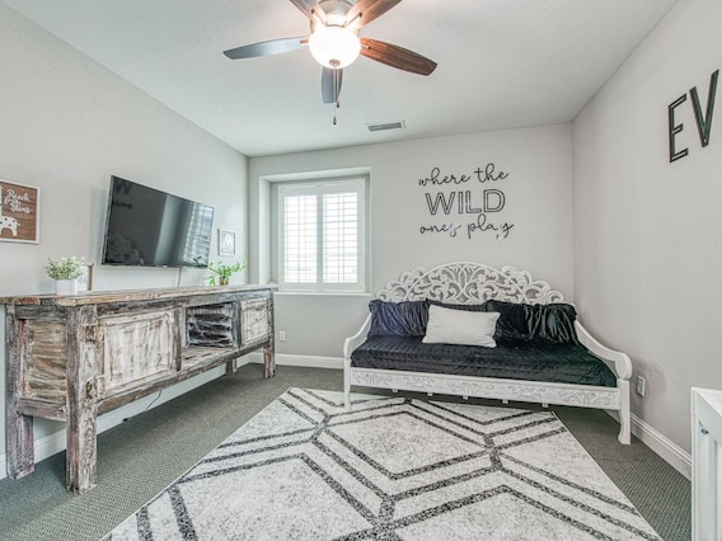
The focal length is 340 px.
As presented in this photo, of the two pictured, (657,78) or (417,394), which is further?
(417,394)

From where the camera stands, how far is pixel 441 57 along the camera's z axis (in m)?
2.41

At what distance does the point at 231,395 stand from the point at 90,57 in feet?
9.31

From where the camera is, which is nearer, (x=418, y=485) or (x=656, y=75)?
(x=418, y=485)

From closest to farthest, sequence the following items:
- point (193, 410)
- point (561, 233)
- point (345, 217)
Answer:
point (193, 410), point (561, 233), point (345, 217)

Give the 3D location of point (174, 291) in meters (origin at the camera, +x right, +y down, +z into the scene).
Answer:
(-1.32, 0.15, 2.38)

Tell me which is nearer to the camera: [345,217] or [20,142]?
[20,142]

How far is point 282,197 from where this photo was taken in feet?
14.6

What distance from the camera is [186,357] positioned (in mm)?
2647

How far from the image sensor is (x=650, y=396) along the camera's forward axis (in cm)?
231

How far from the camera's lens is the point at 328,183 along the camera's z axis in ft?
14.2

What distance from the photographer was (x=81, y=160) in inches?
89.9

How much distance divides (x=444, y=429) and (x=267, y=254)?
3.00 meters

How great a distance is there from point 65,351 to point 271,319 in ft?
6.78

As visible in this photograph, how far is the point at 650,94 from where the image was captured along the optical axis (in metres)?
2.28

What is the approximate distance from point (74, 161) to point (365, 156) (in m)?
2.71

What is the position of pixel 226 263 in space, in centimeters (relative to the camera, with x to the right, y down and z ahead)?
(-154, -8, 386)

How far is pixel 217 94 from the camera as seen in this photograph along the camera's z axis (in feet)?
9.19

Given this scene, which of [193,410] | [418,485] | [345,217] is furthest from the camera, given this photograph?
[345,217]

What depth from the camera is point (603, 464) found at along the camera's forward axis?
2.08 metres

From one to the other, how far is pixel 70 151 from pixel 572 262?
14.1 feet

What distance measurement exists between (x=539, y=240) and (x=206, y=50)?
11.0ft

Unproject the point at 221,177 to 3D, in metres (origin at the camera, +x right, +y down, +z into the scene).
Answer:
(-1.56, -1.04, 3.78)
